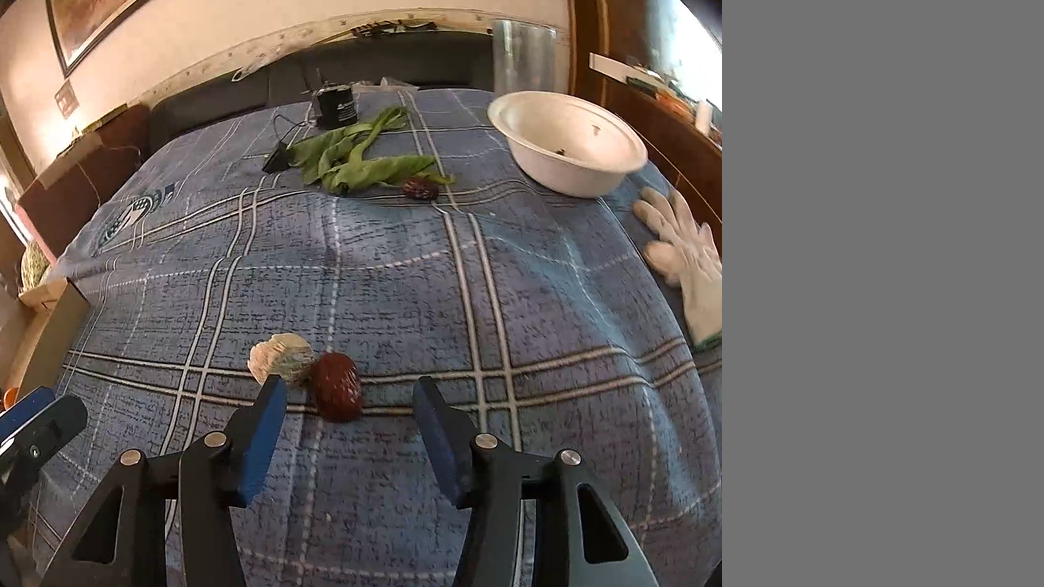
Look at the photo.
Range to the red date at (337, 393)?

approx. 118 mm

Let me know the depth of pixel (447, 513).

approx. 90 mm

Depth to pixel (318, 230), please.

approx. 199 mm

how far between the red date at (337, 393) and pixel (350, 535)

approx. 61 mm

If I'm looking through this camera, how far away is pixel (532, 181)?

approx. 214 mm

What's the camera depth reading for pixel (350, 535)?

approx. 89 mm

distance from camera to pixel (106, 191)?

approx. 1084 mm

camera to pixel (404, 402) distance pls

approx. 124 mm

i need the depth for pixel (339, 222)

approx. 190 mm

